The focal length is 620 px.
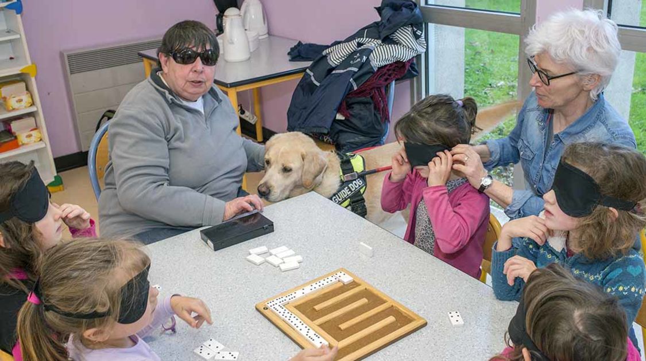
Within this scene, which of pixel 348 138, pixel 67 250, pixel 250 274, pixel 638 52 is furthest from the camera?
pixel 348 138

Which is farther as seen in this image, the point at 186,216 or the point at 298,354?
the point at 186,216

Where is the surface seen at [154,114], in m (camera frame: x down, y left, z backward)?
(-0.22, 0.56, -2.06)

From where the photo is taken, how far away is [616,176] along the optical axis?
1.33 metres

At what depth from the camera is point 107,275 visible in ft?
3.81

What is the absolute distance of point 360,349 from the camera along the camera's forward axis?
50.8 inches

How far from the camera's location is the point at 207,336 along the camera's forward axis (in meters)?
1.38

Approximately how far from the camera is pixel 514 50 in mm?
3234

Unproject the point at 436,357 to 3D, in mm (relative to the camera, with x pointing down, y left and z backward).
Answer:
(362, -231, -1271)

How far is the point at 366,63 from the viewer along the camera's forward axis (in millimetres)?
3256

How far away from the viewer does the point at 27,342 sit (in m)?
1.14

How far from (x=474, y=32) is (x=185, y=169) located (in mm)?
2047

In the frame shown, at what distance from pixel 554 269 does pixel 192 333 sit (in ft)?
2.59

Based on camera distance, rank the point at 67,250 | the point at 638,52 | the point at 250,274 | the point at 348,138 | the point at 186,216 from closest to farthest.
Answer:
the point at 67,250
the point at 250,274
the point at 186,216
the point at 638,52
the point at 348,138

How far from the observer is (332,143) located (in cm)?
342

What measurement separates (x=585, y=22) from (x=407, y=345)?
1219 mm

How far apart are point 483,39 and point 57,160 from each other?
3.20 m

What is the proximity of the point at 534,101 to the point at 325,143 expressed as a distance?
149 cm

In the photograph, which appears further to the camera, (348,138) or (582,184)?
(348,138)

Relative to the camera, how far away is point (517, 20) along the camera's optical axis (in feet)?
10.2

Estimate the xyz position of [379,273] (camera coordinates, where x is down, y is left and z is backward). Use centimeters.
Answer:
(24, -15, -159)

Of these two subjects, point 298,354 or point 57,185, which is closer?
point 298,354

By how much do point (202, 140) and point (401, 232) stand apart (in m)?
1.29
